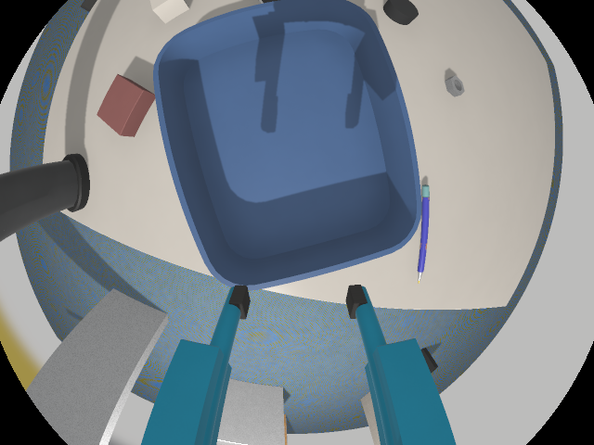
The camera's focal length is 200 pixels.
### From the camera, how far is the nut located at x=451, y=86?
The nut located at x=451, y=86 sits 159 mm from the camera.

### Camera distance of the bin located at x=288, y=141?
Seen from the camera, the bin located at x=288, y=141 lies at a depth of 183 mm.

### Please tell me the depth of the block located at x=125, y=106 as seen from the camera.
Measured from the camera, the block located at x=125, y=106 is 131 mm away.

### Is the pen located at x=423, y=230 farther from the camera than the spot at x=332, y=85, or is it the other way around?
Of the pair the pen located at x=423, y=230 and the spot at x=332, y=85, the one farther out is the pen located at x=423, y=230.

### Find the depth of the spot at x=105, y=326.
Measured from the camera, the spot at x=105, y=326 is 769 mm away.

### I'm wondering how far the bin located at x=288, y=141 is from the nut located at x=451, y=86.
Taking depth into account, the nut located at x=451, y=86 and the bin located at x=288, y=141 are 232 mm apart.

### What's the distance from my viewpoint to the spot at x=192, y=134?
The estimated depth of the spot at x=192, y=134 from the camera is 172 mm.

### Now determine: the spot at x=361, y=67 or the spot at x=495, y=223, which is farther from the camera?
Comparing the spot at x=495, y=223 and the spot at x=361, y=67, the more distant object is the spot at x=495, y=223.

